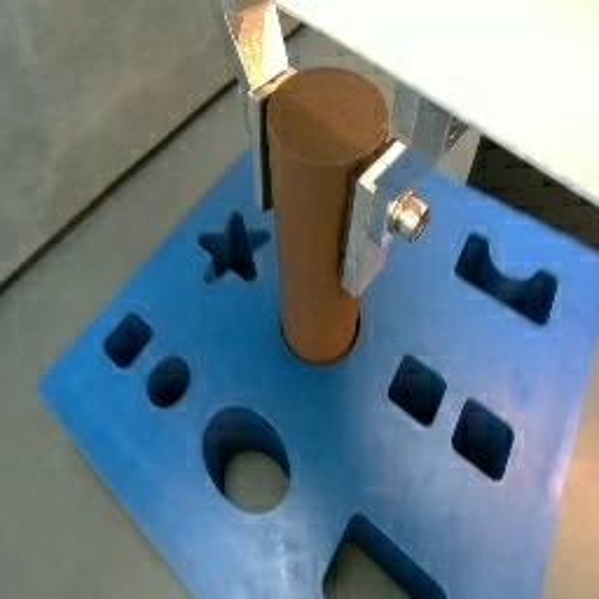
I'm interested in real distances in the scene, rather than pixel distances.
Straight-line distance, the spot at <401, 157> to the spot at <342, 441>: 0.100 m.
The z-distance from the camera to the spot at <298, 338> is 0.176 m.
The camera sees the spot at <342, 441> at a depth of 0.167 m.
Of the pair the spot at <401, 157> and the spot at <401, 239>, the one farther out is the spot at <401, 239>.
The actual distance between the spot at <31, 546> and the spot at <291, 541> is close to 0.155 m.
From the lens, the spot at <31, 546> is about 0.200 m away.
The spot at <291, 541> has a depth from the camera of 0.150 m.
